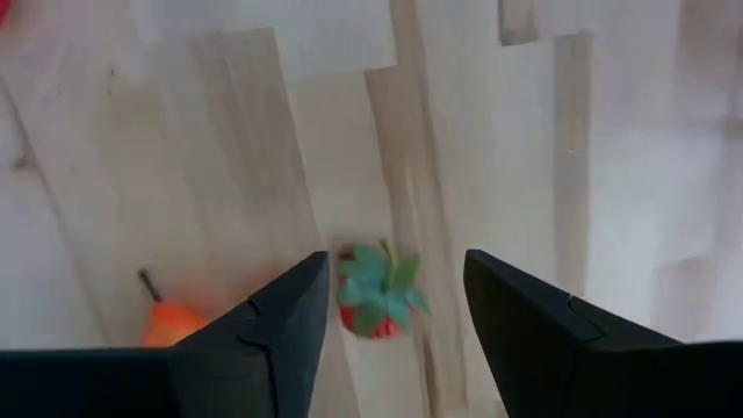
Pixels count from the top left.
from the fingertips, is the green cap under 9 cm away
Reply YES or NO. YES
